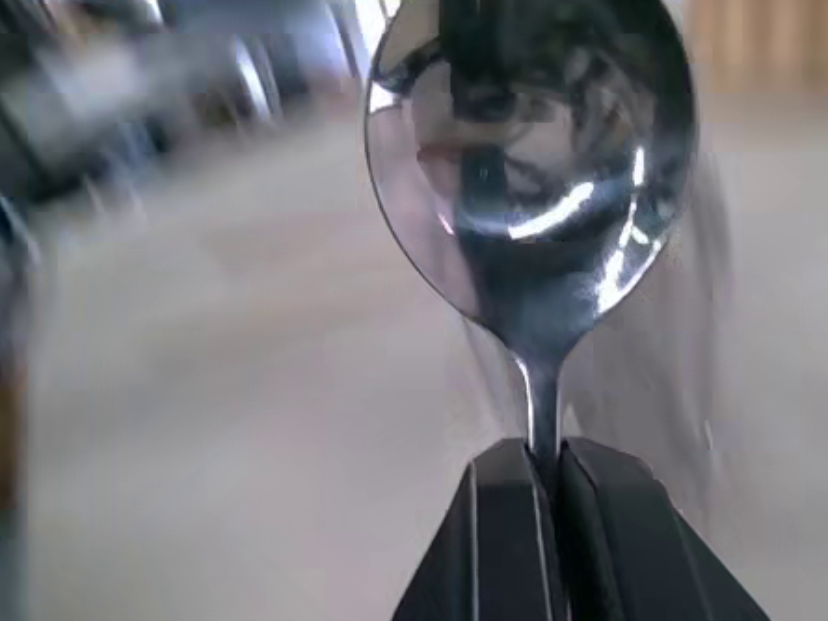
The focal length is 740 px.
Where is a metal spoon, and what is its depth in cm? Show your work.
Position in the image: (533, 108)
Endpoints: (393, 230), (670, 230)
Size in the image = 670 - 393 = 277 px
Physical size ≈ 4.0 cm
Distance from the camera = focal length · physical size / size in the image = 740 · 4.0 / 277 = 10.7 cm
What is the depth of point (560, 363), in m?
0.103
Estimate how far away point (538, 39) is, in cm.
10.2
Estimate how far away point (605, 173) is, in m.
0.105
